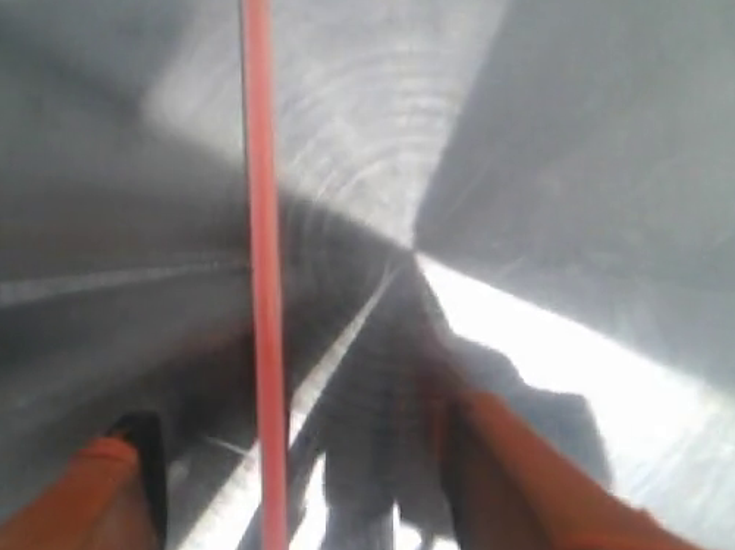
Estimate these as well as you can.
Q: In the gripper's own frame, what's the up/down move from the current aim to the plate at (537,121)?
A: 5.1 cm up
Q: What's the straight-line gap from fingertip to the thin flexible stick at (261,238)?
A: 4.5 cm
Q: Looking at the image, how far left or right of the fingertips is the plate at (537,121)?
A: 4.4 cm right
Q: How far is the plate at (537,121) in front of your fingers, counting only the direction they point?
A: 3.8 cm
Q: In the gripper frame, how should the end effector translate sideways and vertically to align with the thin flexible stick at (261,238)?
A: 0.9 cm left; 3.0 cm up
